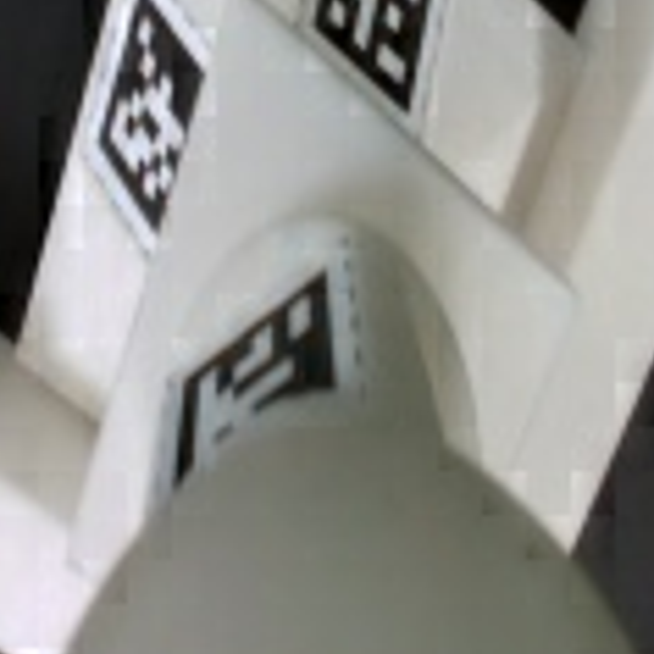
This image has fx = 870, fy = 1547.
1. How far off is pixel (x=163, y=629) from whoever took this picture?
The camera is separated from pixel (x=163, y=629) by 0.071 metres.
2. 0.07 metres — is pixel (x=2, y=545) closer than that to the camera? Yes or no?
no
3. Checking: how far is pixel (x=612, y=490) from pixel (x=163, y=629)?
The 3D distance between pixel (x=612, y=490) and pixel (x=163, y=629) comes to 0.161 metres.
